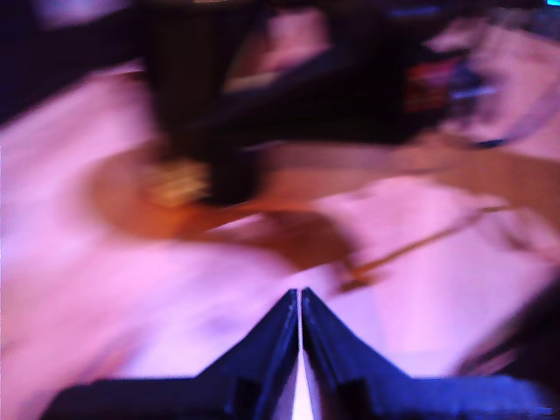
Of the two, the point at column 200, row 30 and the point at column 462, row 190, the one nearest the camera is the point at column 200, row 30.
The distance between the camera and the point at column 467, row 318 comes out to 19cm.
Seen from the camera, the point at column 79, row 18 lies at a depth of 23cm.
Between the point at column 462, row 190 and the point at column 85, row 308, the distance is 22cm.
The image puts the point at column 107, row 340 at a depth of 15cm.
Of the point at column 336, row 284 and the point at column 85, row 308, the one in front from the camera's view is the point at column 85, row 308.
The segment joining the point at column 336, row 284 and the point at column 107, row 340 has a length of 10cm.
